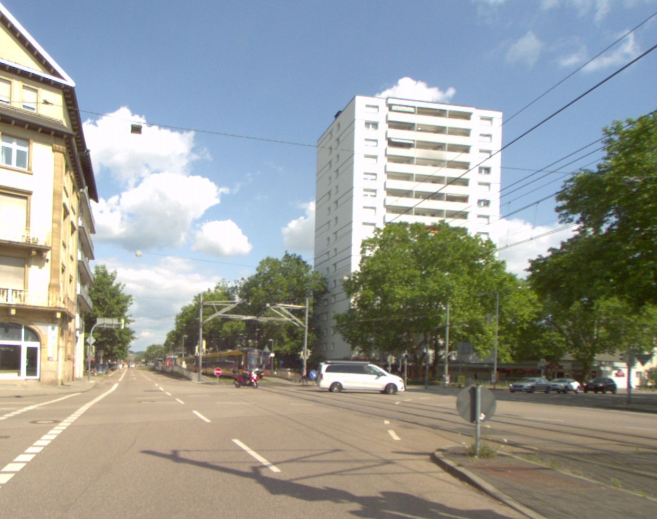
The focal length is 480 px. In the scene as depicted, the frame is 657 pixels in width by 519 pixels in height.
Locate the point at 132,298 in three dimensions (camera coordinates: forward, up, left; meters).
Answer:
(56.97, -4.21, 24.58)

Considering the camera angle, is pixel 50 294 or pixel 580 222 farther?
pixel 580 222

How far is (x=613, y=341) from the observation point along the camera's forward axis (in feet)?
287

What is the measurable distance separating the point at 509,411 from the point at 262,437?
14760 millimetres

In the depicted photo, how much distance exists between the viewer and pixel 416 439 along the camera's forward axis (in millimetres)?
11462

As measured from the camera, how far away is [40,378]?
24.7 metres

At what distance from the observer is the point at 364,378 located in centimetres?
2974

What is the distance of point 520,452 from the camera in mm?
10575

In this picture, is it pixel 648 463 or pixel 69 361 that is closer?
pixel 648 463

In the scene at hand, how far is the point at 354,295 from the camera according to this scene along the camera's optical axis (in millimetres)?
69744

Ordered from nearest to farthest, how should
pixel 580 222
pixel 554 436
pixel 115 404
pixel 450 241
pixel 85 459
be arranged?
pixel 85 459 → pixel 554 436 → pixel 115 404 → pixel 580 222 → pixel 450 241

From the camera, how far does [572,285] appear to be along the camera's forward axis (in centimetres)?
3689

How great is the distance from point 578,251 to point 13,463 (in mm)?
33013

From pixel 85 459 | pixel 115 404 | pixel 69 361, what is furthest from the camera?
pixel 69 361

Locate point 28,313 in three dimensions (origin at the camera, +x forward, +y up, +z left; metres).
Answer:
(24.76, -2.72, 17.35)

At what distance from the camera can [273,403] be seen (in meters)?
20.7

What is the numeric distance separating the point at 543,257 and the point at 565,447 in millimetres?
27948

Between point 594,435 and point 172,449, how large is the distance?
1172 centimetres

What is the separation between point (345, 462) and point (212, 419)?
19.5ft

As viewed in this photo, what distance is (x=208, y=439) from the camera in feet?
32.9

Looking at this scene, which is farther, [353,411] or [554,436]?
[353,411]

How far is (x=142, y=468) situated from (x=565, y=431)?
39.6 ft

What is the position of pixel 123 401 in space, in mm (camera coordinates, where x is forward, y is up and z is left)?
(18468, -5815, 8662)
